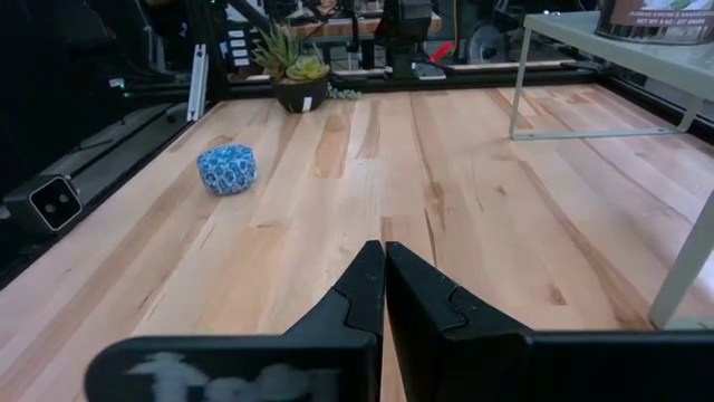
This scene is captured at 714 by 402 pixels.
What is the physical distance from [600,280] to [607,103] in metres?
0.445

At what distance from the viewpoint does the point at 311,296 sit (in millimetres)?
274

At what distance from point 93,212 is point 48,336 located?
0.575 ft

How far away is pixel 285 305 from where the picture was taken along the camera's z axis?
0.880ft

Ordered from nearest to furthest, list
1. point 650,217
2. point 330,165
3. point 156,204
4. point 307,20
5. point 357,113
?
point 650,217, point 156,204, point 330,165, point 357,113, point 307,20

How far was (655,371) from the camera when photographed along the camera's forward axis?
3.5cm

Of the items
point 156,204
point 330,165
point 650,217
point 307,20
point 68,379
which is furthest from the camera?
point 307,20

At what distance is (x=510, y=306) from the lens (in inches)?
9.98

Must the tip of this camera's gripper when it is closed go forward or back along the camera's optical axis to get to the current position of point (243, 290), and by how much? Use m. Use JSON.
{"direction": "forward", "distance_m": 0.174}

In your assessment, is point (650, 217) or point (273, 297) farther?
point (650, 217)

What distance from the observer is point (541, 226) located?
0.329m

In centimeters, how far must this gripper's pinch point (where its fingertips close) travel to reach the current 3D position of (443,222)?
24.4

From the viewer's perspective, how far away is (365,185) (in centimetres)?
40.8

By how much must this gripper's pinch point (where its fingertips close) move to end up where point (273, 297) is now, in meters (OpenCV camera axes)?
(-0.073, 0.056, 0.166)

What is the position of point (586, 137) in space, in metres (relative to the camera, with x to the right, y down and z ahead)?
(0.310, -0.083, 0.483)

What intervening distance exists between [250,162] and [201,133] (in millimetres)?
224

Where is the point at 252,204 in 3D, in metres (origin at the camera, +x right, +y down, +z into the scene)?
(-0.111, 0.006, 0.390)

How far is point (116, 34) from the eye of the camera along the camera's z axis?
2.347 feet

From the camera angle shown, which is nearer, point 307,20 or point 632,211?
point 632,211

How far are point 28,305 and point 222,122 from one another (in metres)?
0.404

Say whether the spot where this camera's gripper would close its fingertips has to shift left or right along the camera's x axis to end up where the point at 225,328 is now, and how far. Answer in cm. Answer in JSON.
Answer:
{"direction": "left", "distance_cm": 10.1}

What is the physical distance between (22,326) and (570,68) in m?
0.861

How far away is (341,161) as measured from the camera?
0.464 m

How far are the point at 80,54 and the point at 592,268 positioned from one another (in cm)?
86.2

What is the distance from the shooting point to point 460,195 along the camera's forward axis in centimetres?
37.8

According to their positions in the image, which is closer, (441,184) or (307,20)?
(441,184)

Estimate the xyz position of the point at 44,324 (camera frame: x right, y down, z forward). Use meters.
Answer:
(-0.230, 0.092, 0.265)
